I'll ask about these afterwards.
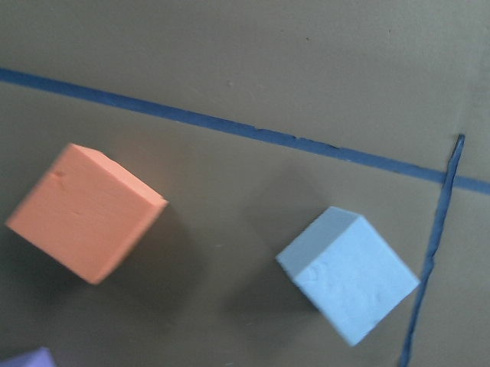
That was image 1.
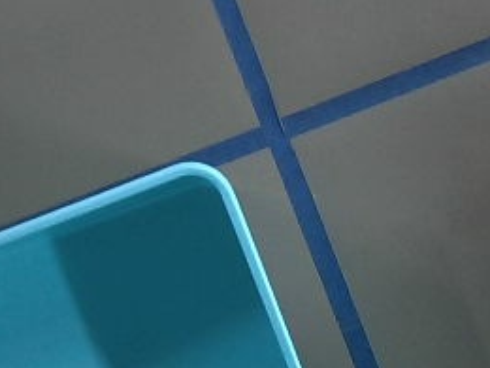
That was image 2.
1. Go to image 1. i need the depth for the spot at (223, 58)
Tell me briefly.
It's about 0.272 m away.
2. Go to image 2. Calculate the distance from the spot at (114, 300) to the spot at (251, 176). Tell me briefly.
I get 0.082 m.
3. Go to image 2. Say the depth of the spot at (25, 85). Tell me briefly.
Roughly 0.386 m.
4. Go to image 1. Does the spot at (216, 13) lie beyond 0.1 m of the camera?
yes
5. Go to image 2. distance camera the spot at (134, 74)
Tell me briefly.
About 0.384 m from the camera.
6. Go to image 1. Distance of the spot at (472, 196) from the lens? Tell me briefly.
The spot at (472, 196) sits about 0.296 m away.
